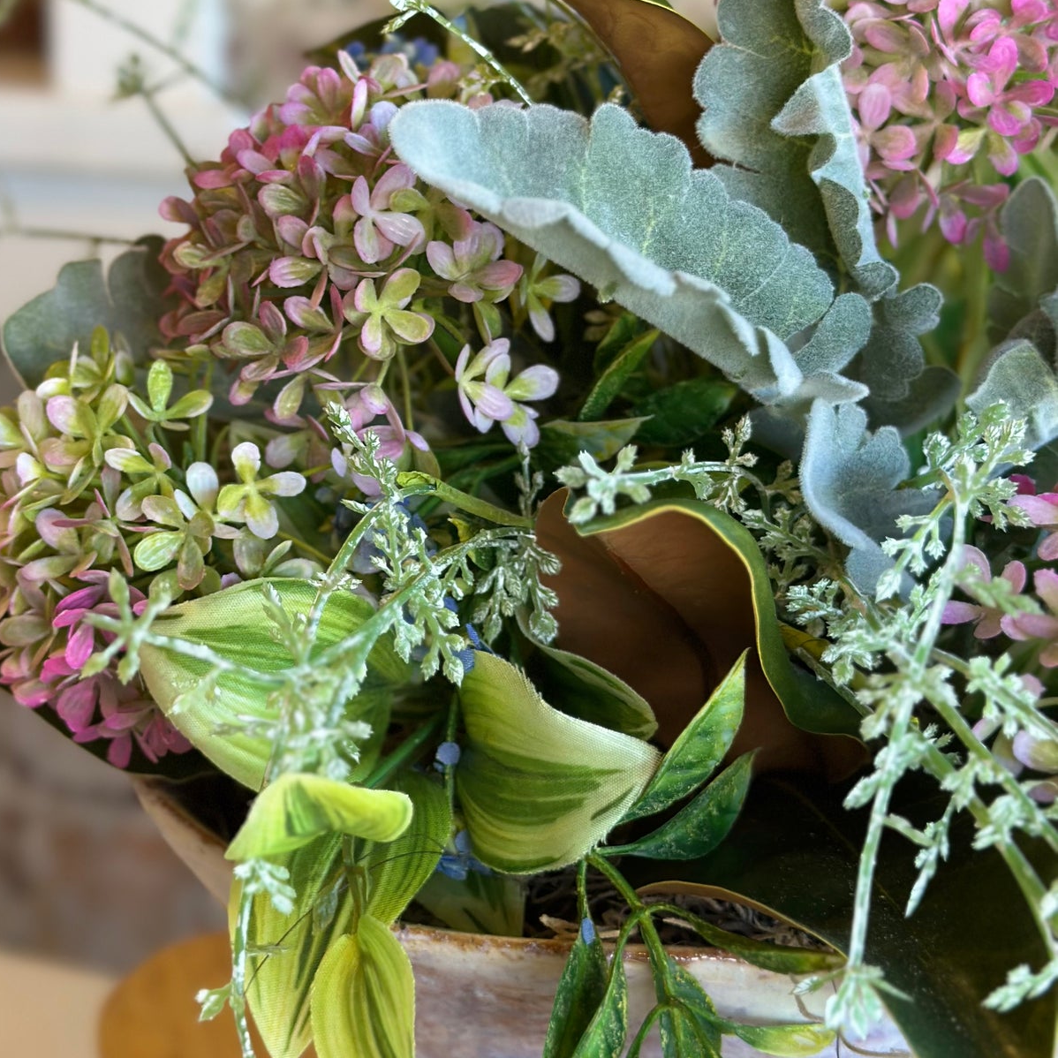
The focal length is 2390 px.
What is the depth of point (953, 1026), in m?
0.572
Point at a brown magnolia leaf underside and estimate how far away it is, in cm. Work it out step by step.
Location: (676, 628)
Edges: (547, 502), (835, 778)
Size in the image = √((835 - 547)² + (778 - 502)²) = 399 px
Physical size ≈ 10.6 cm
Distance from the camera = focal length × physical size / size in the image = 2390 × 10.6 / 399 = 63.5 cm
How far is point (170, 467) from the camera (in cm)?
61.0
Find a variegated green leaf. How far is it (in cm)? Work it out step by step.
Location: (268, 662)
Edges: (148, 683), (393, 652)
Size in the image = √((393 - 148)² + (683 - 652)²) = 247 px
Physical size ≈ 6.1 cm
Distance from the camera = focal length × physical size / size in the image = 2390 × 6.1 / 247 = 59.0 cm
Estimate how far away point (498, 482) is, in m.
0.680
